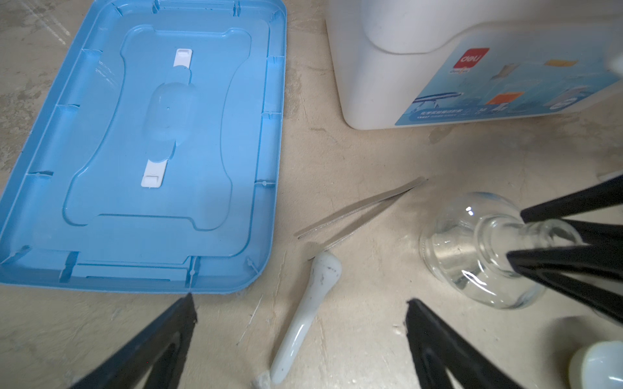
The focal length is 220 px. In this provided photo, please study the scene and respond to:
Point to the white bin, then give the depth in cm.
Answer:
[380,73], 15.7 cm

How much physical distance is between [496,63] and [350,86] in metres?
0.102

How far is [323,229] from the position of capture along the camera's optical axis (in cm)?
20.7

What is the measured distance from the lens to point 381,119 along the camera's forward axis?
0.690 feet

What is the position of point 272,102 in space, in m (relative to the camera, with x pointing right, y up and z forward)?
(-0.030, 0.089, 0.245)

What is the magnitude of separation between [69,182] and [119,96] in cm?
9.9

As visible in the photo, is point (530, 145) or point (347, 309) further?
point (530, 145)

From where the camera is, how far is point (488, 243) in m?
0.145

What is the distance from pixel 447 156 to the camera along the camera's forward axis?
0.233m

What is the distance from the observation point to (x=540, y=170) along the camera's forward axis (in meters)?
0.230

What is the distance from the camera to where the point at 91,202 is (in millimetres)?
206

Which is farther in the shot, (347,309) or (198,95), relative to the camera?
(198,95)

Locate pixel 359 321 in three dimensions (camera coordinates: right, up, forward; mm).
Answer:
(51, -106, 184)

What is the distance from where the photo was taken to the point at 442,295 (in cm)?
19.1

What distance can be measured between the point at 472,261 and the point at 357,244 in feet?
0.274

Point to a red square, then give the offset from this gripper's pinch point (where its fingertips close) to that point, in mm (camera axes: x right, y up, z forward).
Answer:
(471, 57), offset (117, 133, 53)

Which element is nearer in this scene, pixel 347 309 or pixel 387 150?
pixel 347 309

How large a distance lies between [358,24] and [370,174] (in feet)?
0.404

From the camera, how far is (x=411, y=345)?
0.307ft
